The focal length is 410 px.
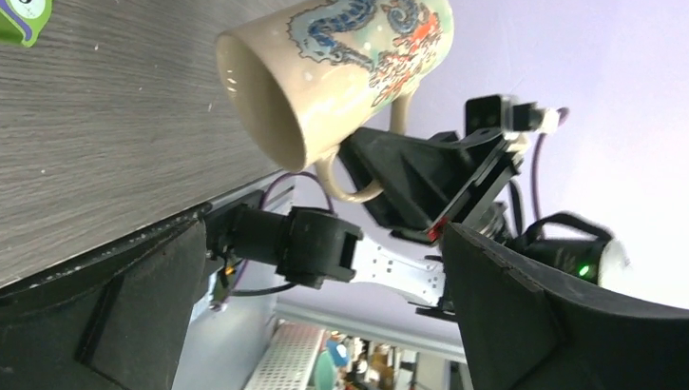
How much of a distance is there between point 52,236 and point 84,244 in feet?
0.093

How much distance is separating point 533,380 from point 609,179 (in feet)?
2.523

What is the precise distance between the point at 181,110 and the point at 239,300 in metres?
0.338

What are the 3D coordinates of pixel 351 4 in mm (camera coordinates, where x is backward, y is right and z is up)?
(-244, 4, 115)

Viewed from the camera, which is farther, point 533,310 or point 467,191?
point 467,191

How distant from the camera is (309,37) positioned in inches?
8.88

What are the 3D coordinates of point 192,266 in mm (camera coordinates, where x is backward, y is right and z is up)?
(-130, -49, -23)

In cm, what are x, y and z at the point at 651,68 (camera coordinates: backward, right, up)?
(-68.3, 50.6, 20.8)

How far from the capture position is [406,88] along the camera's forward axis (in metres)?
0.277

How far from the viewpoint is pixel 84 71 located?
0.227 metres

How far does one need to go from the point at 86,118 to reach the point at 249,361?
1.985 ft

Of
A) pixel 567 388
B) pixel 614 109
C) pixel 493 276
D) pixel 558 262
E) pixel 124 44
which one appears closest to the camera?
pixel 567 388

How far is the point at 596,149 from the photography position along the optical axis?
71.7 centimetres

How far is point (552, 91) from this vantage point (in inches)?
27.92

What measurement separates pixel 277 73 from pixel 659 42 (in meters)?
0.740

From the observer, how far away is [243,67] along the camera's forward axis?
0.884ft

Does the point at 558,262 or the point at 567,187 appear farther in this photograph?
the point at 567,187

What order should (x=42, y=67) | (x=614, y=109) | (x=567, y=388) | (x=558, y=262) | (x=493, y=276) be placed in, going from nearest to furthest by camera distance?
(x=567, y=388) → (x=493, y=276) → (x=42, y=67) → (x=558, y=262) → (x=614, y=109)

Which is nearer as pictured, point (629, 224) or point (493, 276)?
point (493, 276)

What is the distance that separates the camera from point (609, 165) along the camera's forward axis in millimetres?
719

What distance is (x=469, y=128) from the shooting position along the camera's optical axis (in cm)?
36.9

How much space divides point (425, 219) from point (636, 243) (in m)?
0.656

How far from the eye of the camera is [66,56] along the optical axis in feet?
0.700
